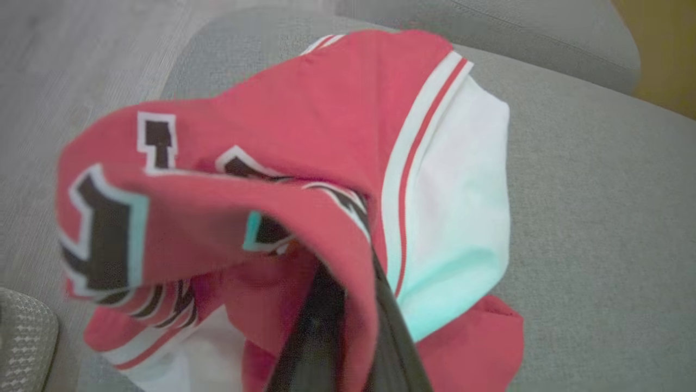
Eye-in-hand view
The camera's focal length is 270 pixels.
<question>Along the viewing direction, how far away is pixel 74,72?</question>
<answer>601 mm</answer>
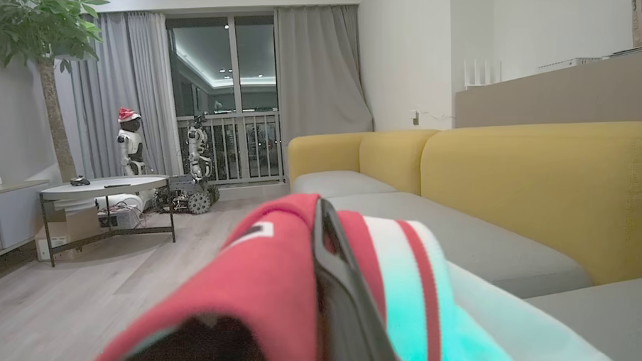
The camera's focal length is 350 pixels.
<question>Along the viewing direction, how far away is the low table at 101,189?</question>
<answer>2142 mm</answer>
